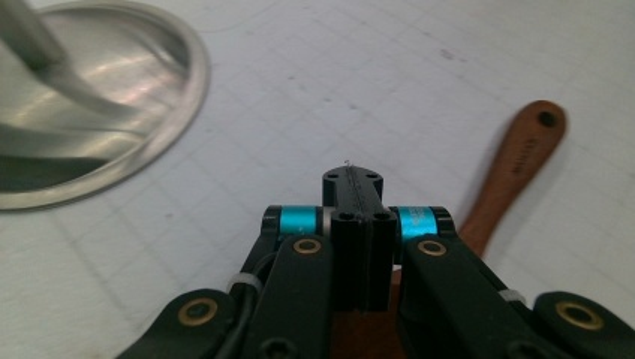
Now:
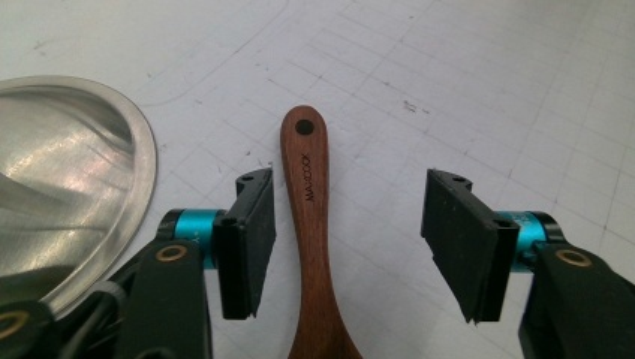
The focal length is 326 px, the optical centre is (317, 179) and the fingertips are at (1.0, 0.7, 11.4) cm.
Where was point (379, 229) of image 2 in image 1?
[409, 152]
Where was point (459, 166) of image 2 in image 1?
[490, 108]
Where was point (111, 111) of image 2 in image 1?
[170, 32]
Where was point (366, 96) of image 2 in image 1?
[405, 42]
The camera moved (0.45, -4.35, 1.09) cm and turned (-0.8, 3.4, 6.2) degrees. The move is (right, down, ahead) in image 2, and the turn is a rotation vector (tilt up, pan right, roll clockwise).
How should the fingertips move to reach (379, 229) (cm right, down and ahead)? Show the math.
Match in image 1: (409, 152)
Lens distortion: small
Corrected for the turn = (409, 152) rotated by (0.8, -3.4, -6.2) degrees = (385, 139)
Disparity in y = 139 - 229 = -90 px
Pixels from centre = 139 - 179 = -40 px
Depth = (focal length * move down - pixels from centre * move ahead) / disparity = (326 * (-4.35) - (-40) * 1.09) / (-90) = (-1418.1 - (-43.6)) / (-90) = -1374.5 / (-90) = 15.3 cm
Right of the camera = (x - centre x) * depth / focal length = (379 - 317) * 15.3 / 326 = 2.9 cm
Down from the camera = (y - centre y) * depth / focal length = (229 - 179) * 15.3 / 326 = 2.3 cm
Offset = (right, down, depth) - fingertips = (2.9, 2.3, 15.3) - (1.0, 0.7, 11.4) = (1.9, 1.6, 3.9) cm
If I closed now, would that point be between the fingertips? no
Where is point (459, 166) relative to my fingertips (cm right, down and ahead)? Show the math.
Match in image 1: (490, 108)
Lens distortion: small
Corrected for the turn = (490, 108) rotated by (0.8, -3.4, -6.2) degrees = (458, 88)
Disparity in y = 88 - 166 = -78 px
Pixels from centre = 88 - 179 = -91 px
Depth = (focal length * move down - pixels from centre * move ahead) / disparity = (326 * (-4.35) - (-91) * 1.09) / (-78) = (-1418.1 - (-99.19)) / (-78) = -1318.91 / (-78) = 16.9 cm
Right of the camera = (x - centre x) * depth / focal length = (459 - 317) * 16.9 / 326 = 7.4 cm
Down from the camera = (y - centre y) * depth / focal length = (166 - 179) * 16.9 / 326 = -0.7 cm
Offset = (right, down, depth) - fingertips = (7.4, -0.7, 16.9) - (1.0, 0.7, 11.4) = (6.4, -1.4, 5.5) cm
If I closed now, would that point be between the fingertips? no
